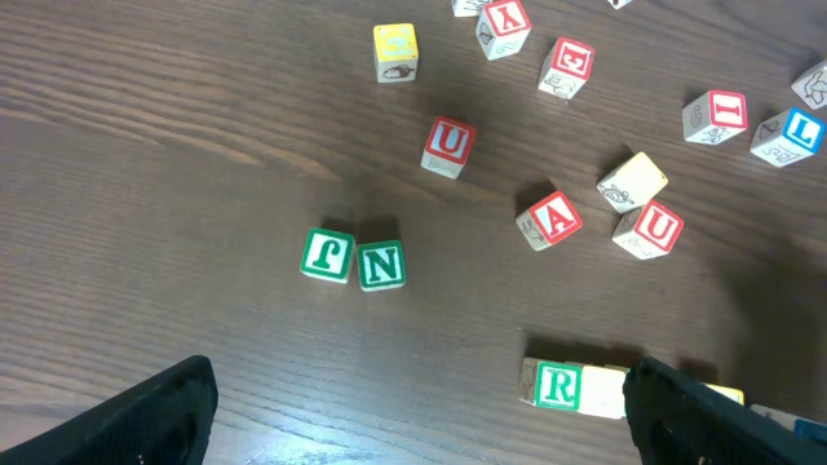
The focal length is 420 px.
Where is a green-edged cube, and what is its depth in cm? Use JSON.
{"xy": [552, 380], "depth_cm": 26.9}
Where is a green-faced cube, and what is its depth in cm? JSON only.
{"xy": [328, 247], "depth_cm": 27.3}
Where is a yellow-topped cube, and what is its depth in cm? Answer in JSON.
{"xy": [394, 45], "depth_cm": 30.6}
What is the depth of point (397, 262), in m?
0.275
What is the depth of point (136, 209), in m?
0.297
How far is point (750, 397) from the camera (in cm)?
30.8
